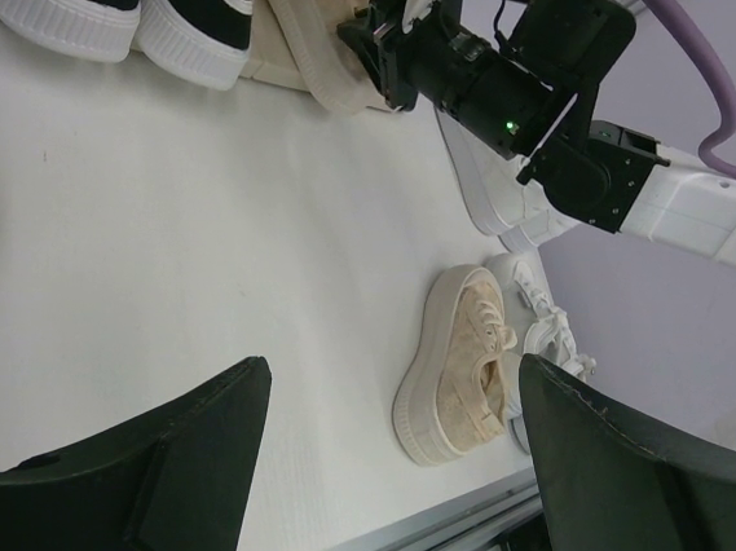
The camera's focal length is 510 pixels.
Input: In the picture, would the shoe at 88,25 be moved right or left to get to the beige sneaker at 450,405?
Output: right
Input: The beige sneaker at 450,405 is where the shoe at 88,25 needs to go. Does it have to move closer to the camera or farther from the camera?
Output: farther
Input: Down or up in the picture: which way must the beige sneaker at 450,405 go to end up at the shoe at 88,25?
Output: up
